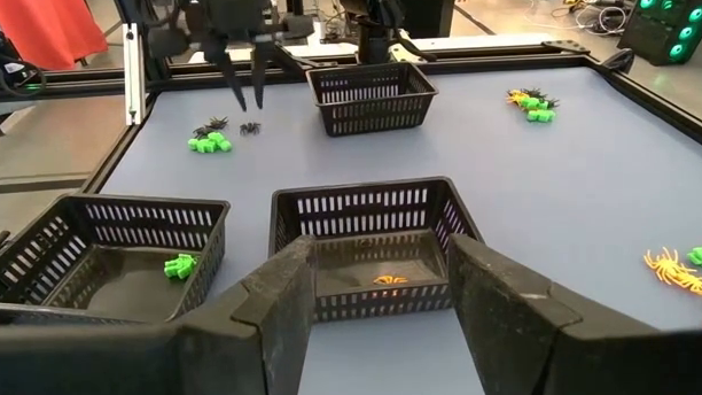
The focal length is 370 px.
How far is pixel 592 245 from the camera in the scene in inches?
13.29

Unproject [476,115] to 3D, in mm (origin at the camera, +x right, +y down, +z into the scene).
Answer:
(176, -115, 524)

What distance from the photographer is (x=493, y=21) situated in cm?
367.6

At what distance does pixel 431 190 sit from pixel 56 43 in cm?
307.6

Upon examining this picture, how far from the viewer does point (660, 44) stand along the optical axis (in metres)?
2.83

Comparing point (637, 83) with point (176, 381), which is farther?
point (637, 83)

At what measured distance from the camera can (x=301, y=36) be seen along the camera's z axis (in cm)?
44.3

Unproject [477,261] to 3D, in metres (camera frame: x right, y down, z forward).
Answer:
(0.029, 0.015, 0.087)

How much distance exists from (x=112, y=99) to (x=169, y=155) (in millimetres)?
225

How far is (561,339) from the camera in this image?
0.195 feet

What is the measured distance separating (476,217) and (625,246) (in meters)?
0.13

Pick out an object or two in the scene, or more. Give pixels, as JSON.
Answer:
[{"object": "orange trinket", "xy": [389, 279]}]

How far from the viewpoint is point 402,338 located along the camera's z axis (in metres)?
0.27

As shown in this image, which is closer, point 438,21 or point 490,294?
point 490,294

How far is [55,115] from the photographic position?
87.38 inches

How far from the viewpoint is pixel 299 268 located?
0.08 m

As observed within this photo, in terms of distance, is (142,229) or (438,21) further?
(438,21)

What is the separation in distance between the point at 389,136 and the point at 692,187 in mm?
330
